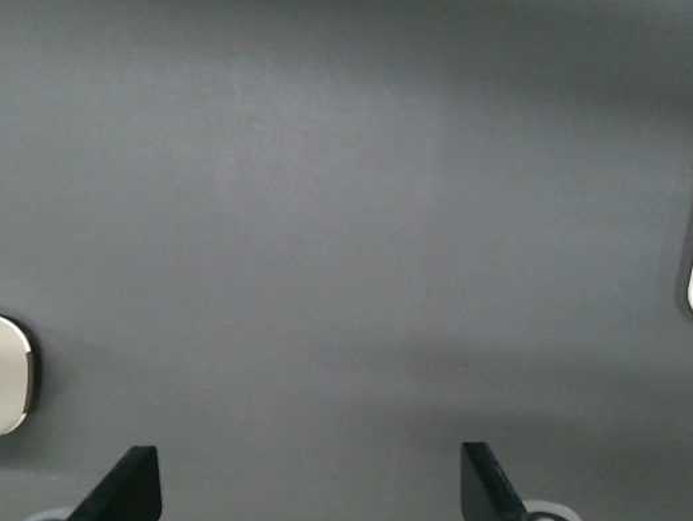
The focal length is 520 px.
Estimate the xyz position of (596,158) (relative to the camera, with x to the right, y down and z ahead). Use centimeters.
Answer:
(24.8, -10.1, 51.8)

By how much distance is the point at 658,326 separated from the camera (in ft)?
1.73

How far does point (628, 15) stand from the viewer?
50.7 cm

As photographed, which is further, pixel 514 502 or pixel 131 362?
pixel 131 362

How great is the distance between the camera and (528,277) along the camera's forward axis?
0.53 m

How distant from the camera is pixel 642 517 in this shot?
0.54 metres

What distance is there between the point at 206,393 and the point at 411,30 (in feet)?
1.42

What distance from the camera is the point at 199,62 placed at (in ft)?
1.74

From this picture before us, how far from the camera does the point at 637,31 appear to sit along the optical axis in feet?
1.66

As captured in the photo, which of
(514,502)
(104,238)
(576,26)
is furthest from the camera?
(104,238)

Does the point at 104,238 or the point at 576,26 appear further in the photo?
the point at 104,238

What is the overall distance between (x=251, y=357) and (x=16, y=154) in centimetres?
32.8

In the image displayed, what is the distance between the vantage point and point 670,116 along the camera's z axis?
0.51m

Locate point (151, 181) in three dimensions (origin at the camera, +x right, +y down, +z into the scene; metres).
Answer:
(-0.204, -0.083, 0.542)

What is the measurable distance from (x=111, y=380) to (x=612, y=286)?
1.779 ft

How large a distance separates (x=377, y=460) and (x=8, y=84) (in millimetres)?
556

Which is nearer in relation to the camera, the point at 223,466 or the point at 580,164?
the point at 580,164

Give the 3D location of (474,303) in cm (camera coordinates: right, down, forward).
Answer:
(13.3, 4.5, 53.5)

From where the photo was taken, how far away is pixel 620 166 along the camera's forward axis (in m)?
0.52

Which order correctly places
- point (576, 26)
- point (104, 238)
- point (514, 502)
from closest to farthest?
point (514, 502) < point (576, 26) < point (104, 238)

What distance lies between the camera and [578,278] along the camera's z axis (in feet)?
1.73

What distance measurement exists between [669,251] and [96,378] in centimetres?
62.0

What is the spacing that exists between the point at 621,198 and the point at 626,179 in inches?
0.74
